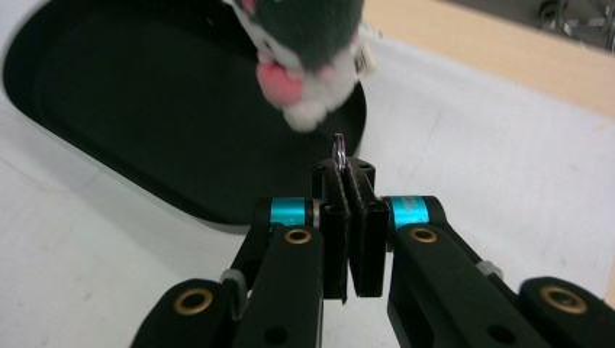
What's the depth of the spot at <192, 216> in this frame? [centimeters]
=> roughly 21.7 cm
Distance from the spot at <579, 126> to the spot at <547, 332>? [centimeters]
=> roughly 23.9 cm
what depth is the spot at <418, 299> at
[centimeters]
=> roughly 6.1 cm
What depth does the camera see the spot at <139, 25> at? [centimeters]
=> roughly 28.9 cm
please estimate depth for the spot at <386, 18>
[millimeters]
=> roughly 299 mm
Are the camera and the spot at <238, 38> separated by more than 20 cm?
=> yes
